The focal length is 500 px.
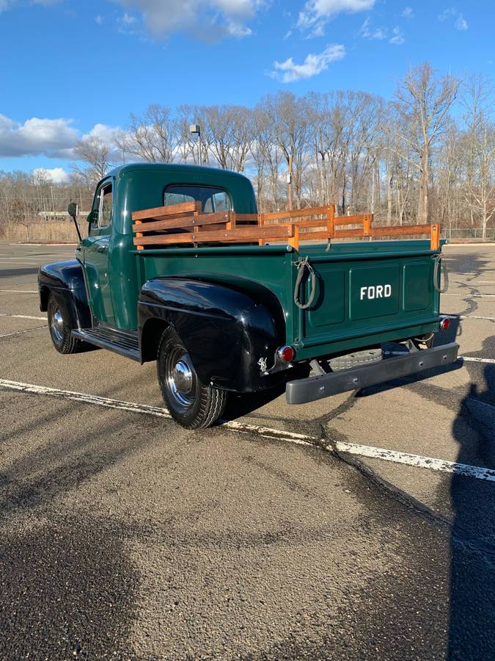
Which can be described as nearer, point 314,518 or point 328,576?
point 328,576

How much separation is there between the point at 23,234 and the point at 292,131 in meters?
35.1

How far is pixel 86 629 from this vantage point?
6.75ft

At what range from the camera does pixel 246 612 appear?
2.15 m

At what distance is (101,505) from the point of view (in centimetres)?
302

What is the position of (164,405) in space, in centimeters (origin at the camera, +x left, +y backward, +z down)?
(78, -470, 71)

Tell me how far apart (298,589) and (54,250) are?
36.0 meters

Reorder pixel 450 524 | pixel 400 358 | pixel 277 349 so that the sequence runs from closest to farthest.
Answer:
1. pixel 450 524
2. pixel 277 349
3. pixel 400 358

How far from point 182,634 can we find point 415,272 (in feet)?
10.6

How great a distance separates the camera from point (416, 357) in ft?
13.1

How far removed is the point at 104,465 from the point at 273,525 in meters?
1.38

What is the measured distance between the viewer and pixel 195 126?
69.7 ft

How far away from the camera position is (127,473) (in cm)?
340

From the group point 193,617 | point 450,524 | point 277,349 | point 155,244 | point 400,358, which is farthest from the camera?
point 155,244

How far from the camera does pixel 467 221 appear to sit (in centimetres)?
6022

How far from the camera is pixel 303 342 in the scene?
3404 millimetres

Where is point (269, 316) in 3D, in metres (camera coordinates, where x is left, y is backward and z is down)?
(-0.15, -3.29, -0.09)

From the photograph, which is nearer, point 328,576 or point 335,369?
point 328,576

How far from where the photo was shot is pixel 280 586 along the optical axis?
230cm

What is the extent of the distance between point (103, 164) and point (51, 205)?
2227 cm

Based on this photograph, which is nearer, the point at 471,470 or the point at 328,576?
the point at 328,576

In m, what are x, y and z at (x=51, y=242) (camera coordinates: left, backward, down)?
(19.16, -48.69, -8.57)

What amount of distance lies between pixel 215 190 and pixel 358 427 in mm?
3098
